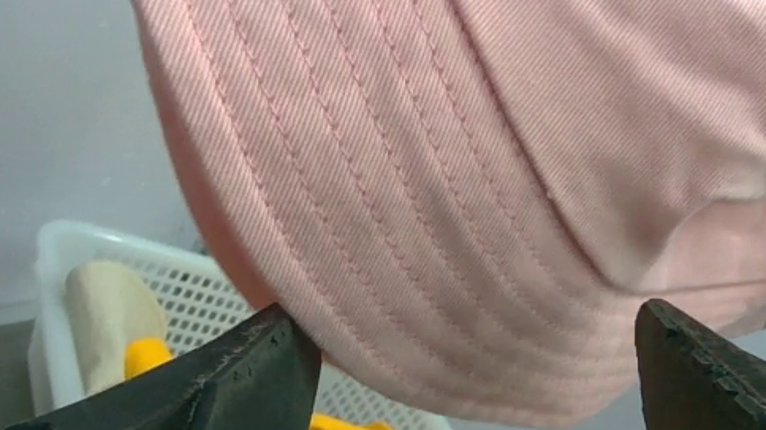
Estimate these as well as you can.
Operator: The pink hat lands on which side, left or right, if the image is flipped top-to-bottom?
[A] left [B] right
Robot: [B]
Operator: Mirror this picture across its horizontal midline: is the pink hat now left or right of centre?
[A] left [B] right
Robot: [B]
